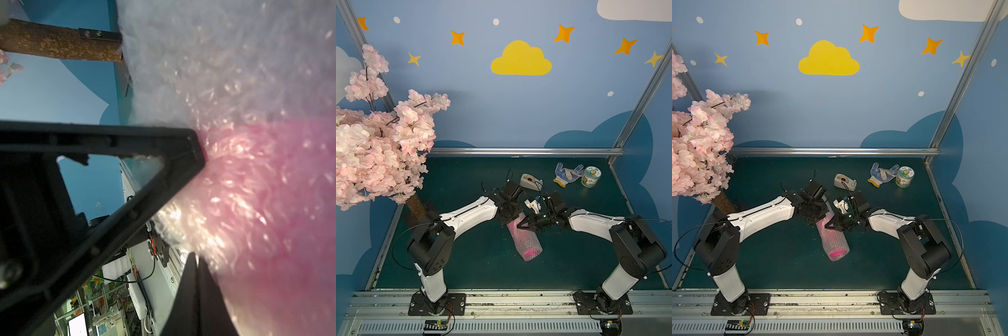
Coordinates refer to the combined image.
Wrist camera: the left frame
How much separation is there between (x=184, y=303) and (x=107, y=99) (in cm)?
65.5

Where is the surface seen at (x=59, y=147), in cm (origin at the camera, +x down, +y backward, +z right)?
(-0.7, -7.2, -3.8)

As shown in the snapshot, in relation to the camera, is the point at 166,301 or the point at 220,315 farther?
the point at 166,301

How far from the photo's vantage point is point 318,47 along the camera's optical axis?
47mm

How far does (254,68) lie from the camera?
0.057 metres

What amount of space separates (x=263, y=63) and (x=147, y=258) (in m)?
0.596

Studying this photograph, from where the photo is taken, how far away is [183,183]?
8.2 cm

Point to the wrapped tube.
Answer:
(289, 196)

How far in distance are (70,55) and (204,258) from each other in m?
0.430

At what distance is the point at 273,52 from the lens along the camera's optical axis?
2.08 inches

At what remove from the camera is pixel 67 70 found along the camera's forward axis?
0.559 metres

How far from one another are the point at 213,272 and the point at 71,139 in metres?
0.083

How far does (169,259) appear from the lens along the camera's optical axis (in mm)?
395

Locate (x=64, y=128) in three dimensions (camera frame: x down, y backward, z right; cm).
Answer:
(-1.3, -7.1, -3.6)

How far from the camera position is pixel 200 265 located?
0.089 m

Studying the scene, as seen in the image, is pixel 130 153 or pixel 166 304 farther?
pixel 166 304

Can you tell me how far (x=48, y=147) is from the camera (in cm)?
7.0

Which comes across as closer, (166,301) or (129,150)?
(129,150)
